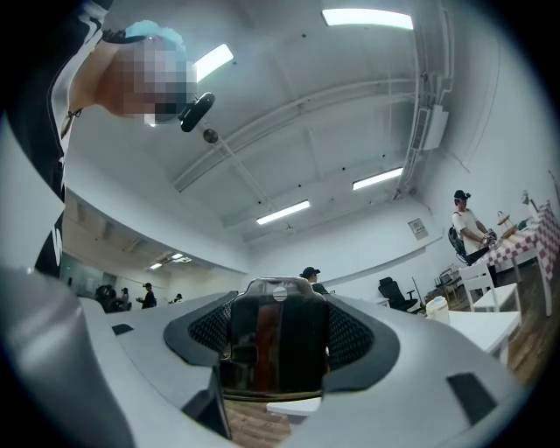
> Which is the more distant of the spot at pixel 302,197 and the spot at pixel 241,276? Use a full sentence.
Looking at the spot at pixel 302,197 and the spot at pixel 241,276, the one further back is the spot at pixel 241,276.
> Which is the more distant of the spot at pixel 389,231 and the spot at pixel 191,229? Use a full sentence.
Looking at the spot at pixel 389,231 and the spot at pixel 191,229, the one further back is the spot at pixel 389,231.
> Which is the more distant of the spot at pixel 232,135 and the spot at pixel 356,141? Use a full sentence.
Looking at the spot at pixel 232,135 and the spot at pixel 356,141, the one further back is the spot at pixel 356,141.
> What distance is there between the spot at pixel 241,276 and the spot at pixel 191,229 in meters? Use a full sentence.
The vector from the spot at pixel 241,276 to the spot at pixel 191,229 has a length of 2.25 metres.
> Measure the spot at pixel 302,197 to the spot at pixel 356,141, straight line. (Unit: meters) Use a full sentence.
As the crow flies, the spot at pixel 302,197 to the spot at pixel 356,141 is 1.66 metres.
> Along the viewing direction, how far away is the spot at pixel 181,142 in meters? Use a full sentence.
The estimated depth of the spot at pixel 181,142 from the camera is 1.66 metres.
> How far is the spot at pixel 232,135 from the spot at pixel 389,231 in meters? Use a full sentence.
The real-world distance between the spot at pixel 232,135 and the spot at pixel 389,231 is approximately 4.01 metres.
